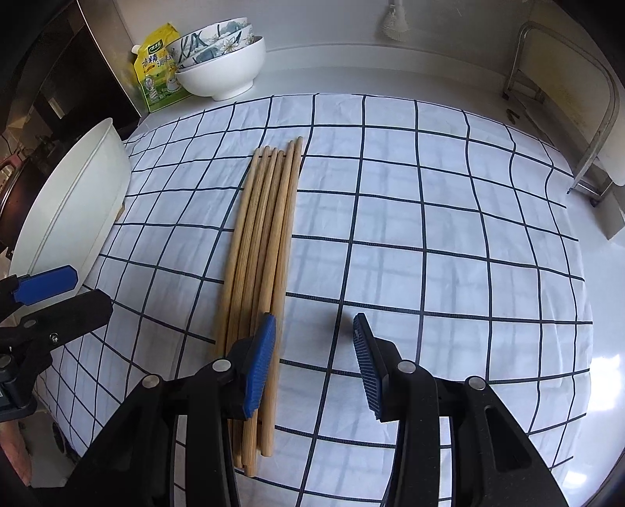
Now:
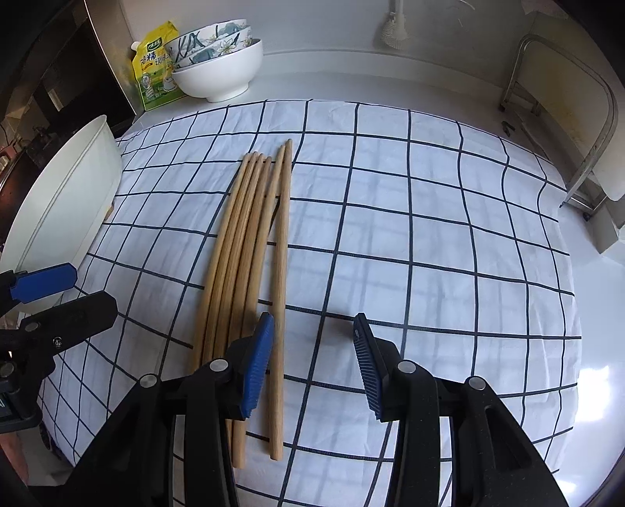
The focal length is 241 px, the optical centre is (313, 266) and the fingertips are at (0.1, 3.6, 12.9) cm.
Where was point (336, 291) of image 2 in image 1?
[353, 279]
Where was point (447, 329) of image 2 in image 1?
[462, 314]
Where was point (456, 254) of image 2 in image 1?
[468, 241]
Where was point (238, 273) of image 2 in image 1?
[258, 265]
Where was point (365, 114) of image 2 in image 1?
[372, 105]
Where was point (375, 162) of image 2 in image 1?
[385, 153]
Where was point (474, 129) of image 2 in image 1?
[479, 117]
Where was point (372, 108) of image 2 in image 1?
[378, 99]
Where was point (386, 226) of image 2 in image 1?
[399, 215]
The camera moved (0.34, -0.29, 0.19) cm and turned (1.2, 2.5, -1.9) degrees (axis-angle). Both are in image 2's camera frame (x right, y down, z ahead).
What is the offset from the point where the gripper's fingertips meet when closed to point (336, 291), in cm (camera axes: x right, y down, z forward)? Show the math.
Same point in image 1: (353, 279)
Lens distortion: small
Without the rotation = (353, 279) rotated by (-1.2, -2.5, 1.9) degrees = (342, 285)
Shift in x = 342 − 336 = 6 px, too small to triangulate
Estimated depth ≈ 13.8 cm
Right of the camera = (x − centre x) × depth / focal length = (336 − 313) × 13.8 / 241 = 1.3 cm
Down from the camera = (y − centre y) × depth / focal length = (291 − 266) × 13.8 / 241 = 1.4 cm
From the fingertips = (right, down, depth) − fingertips = (1.3, 1.4, 13.8) − (0.1, 3.6, 12.9) = (1.2, -2.2, 0.9) cm
Would closing now pinch that exact spot? no
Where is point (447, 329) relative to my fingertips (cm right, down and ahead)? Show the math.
Same point in image 1: (462, 314)
Lens distortion: too large to triangulate
Estimated depth ≈ 12.1 cm
Right of the camera ≈ 7.8 cm
Down from the camera ≈ 3.7 cm
From the fingertips = (right, down, depth) − fingertips = (7.8, 3.7, 12.1) − (0.1, 3.6, 12.9) = (7.7, 0.1, -0.8) cm
Would closing now pinch that exact spot? no
